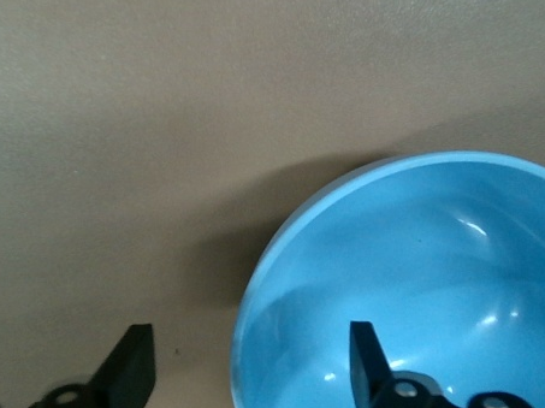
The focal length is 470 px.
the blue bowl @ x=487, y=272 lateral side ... right
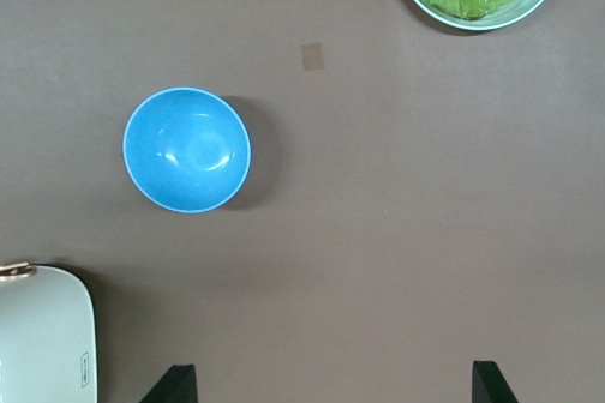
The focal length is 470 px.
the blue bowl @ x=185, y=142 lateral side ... left
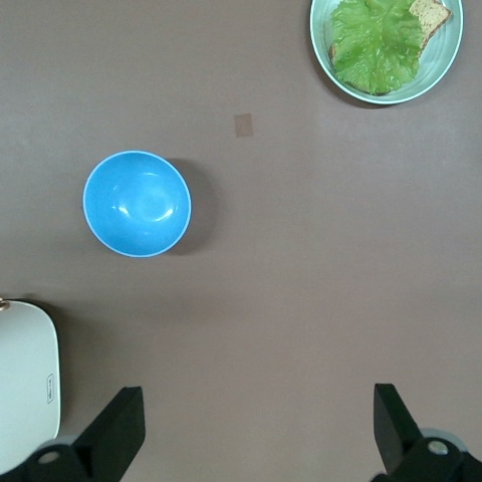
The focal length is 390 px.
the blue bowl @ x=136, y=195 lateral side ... left
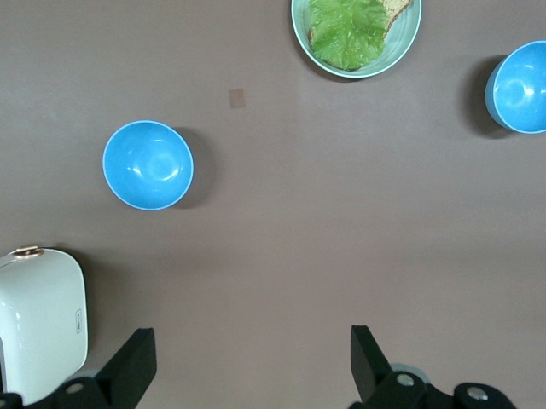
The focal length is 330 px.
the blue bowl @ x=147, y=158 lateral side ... left
